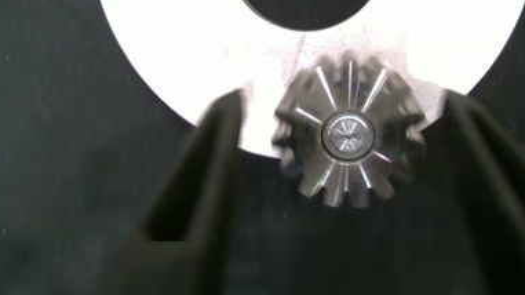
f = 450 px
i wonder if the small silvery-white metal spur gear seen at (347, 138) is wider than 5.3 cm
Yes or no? no
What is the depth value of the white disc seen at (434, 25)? 13.8 cm
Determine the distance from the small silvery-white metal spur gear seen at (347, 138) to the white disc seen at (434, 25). 5.2 cm
